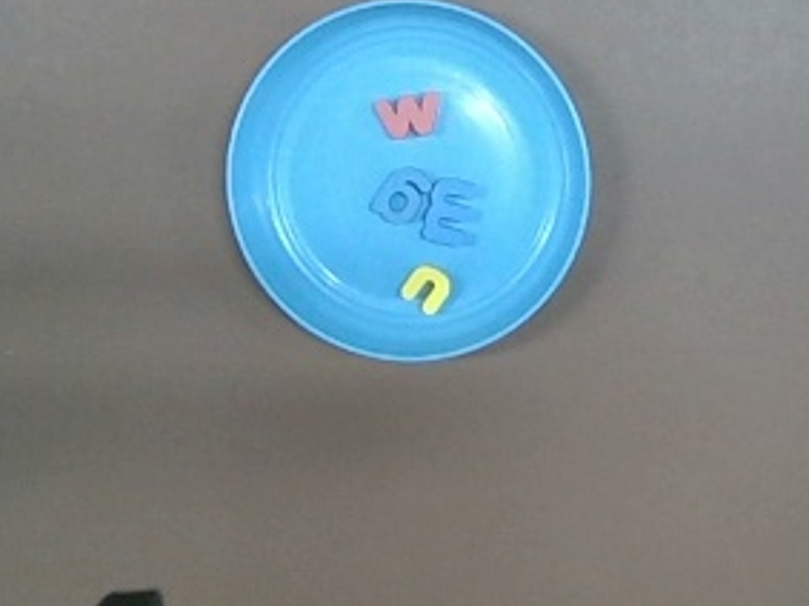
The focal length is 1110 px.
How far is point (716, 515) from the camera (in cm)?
64.3
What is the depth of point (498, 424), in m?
0.638
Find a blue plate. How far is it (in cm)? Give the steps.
Position in the image: (407, 158)
Endpoints: (230, 181), (590, 181)
Span in pixels = 590 - 230 = 360 px
True span ≈ 19.6 cm
Depth = focal length * true span / span in pixels = 1110 * 19.6 / 360 = 60.4 cm
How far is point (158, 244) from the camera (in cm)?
62.8
